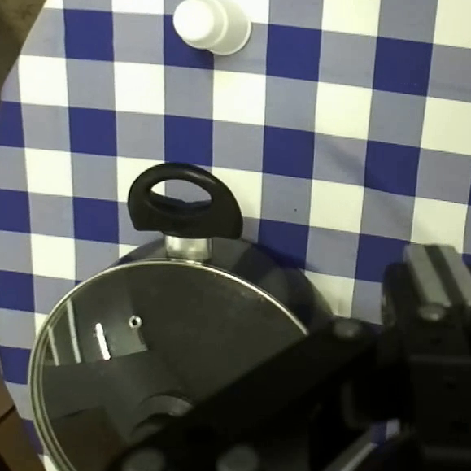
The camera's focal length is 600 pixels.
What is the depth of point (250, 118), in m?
0.51
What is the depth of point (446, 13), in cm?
45.7
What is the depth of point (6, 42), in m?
1.39
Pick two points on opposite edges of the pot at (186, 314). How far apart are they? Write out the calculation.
Real span ≈ 22.2 cm
Edges: (34, 418), (241, 240)
Apparent span = √((241 − 34)² + (418 − 240)²) = 273 px
